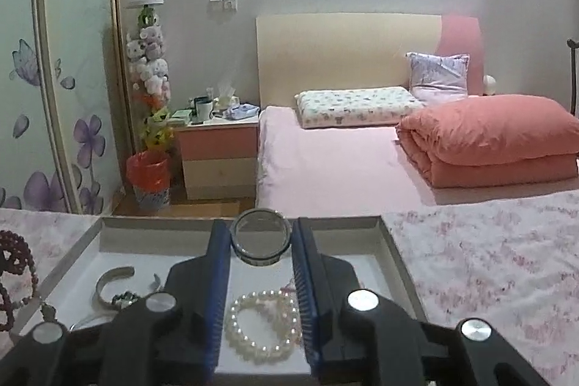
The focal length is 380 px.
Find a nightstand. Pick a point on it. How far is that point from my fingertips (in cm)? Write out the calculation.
Where the fingertips would meet: at (264, 243), depth ≈ 12.9 cm
Nightstand: at (217, 150), depth ≈ 211.0 cm
Ahead = object depth - fingertip depth = 211.0 - 12.9 = 198.1 cm
Right of the fingertips ≈ -24.9 cm
Down from the fingertips ≈ 2.3 cm
Total distance = sqrt(ahead^2 + right^2 + down^2) = sqrt(198.1^2 + (-24.9)^2 + 2.3^2) = 199.7 cm
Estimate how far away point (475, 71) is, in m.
2.181
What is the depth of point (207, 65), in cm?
232.8
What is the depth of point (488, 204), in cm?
45.5
